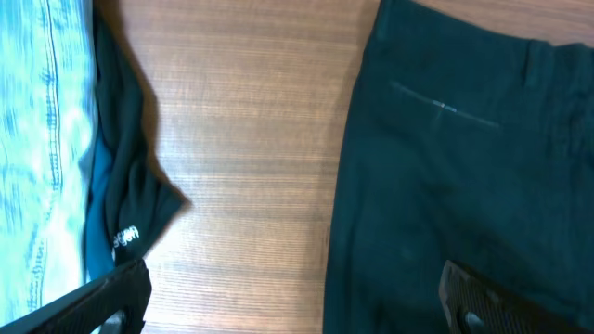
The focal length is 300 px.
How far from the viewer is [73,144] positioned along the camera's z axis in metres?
0.24

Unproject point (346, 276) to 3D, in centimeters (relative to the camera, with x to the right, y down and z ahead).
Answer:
(4.5, 10.0, 27.6)

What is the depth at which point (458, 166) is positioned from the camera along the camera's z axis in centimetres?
29.8

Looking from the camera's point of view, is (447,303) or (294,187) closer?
(447,303)

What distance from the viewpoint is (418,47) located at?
314mm

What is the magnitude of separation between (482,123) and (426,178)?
88 mm

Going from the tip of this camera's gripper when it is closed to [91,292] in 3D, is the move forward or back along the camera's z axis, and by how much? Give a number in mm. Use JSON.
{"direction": "back", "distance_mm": 26}

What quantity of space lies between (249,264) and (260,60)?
0.20 m

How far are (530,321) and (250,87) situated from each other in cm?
27.6

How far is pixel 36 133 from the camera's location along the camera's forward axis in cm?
24.5

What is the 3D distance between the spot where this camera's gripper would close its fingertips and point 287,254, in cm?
18.8

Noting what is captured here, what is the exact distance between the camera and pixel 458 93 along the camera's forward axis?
1.018 feet

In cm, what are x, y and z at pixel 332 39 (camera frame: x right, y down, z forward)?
(3.6, -13.2, 31.0)

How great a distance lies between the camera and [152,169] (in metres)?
0.28

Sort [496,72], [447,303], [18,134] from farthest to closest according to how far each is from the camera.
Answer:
[496,72]
[18,134]
[447,303]

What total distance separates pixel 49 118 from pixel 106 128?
0.04m

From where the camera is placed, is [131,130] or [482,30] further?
[482,30]

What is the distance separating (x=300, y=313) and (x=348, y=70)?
23.9 cm

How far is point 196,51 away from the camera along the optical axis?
29.6cm

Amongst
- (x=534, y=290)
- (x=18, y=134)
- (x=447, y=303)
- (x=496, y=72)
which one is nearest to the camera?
(x=447, y=303)

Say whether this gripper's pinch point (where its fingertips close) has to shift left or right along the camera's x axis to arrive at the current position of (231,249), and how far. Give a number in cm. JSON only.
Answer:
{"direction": "left", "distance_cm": 5.9}

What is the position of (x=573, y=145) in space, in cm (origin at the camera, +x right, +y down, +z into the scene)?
(28.7, -2.4, 31.1)

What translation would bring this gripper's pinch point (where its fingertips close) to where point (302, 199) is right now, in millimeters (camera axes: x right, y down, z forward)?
(5, -3, 190)

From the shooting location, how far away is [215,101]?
291 mm

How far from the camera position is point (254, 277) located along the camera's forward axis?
27.2 cm

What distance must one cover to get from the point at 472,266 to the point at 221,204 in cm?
24.9

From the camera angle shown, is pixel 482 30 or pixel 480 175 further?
pixel 482 30
